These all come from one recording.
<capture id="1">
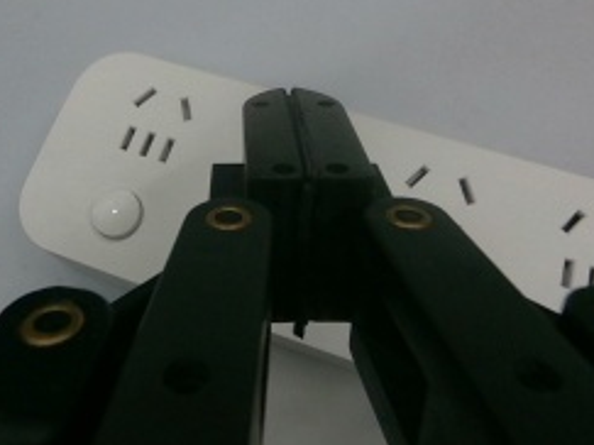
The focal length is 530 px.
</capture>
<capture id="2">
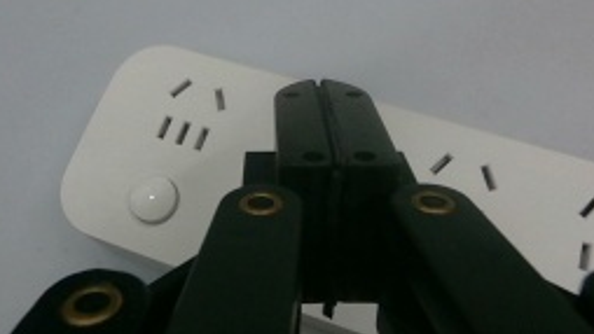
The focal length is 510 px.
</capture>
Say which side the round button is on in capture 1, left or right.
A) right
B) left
B) left
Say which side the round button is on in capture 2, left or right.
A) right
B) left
B) left
